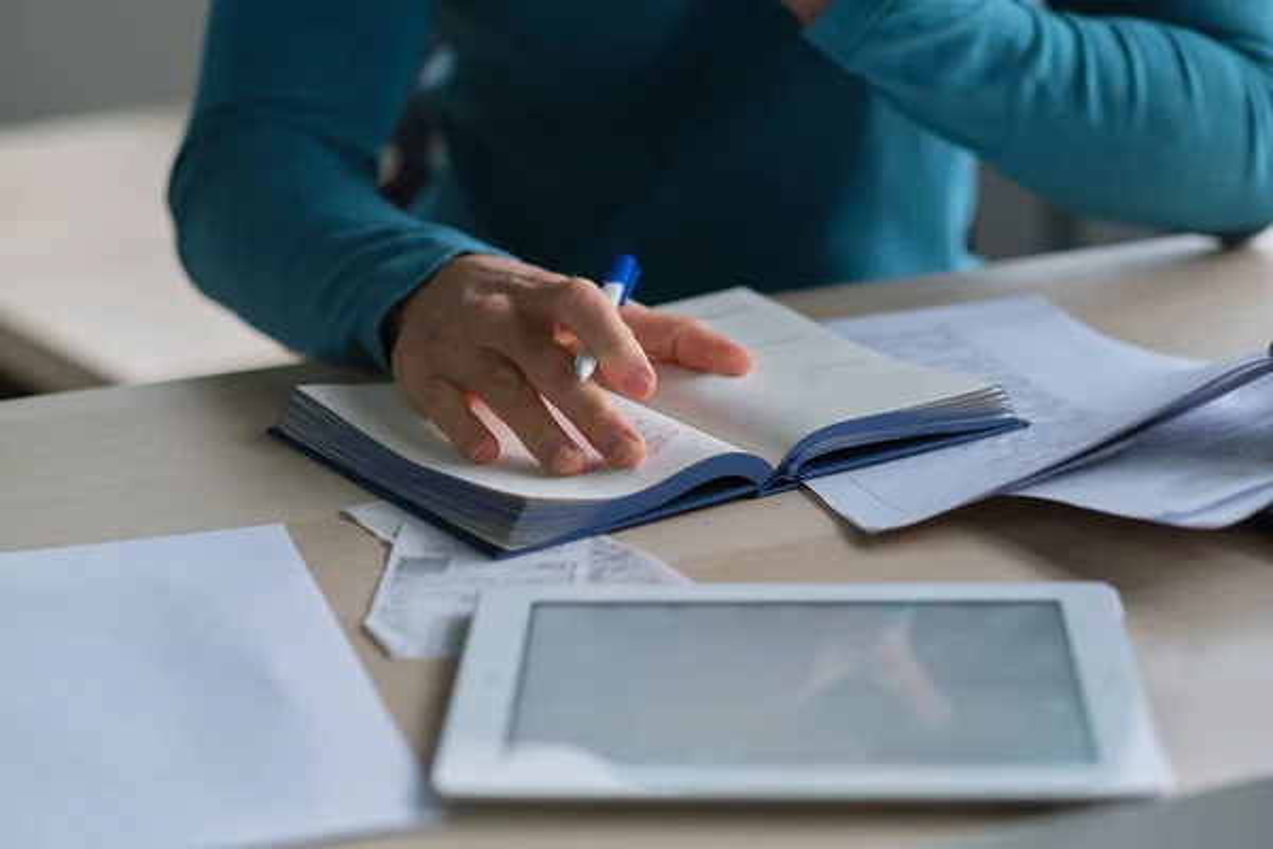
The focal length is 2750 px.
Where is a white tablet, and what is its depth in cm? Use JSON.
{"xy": [803, 692], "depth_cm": 90.1}
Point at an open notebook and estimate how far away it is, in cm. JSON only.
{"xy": [679, 429], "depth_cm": 110.3}
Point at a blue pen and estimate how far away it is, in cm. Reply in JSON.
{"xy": [616, 298], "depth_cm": 117.8}
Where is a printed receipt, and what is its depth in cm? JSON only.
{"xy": [463, 574], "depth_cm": 101.7}
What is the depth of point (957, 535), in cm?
103.2
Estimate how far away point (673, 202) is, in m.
1.459
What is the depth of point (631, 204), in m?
1.476
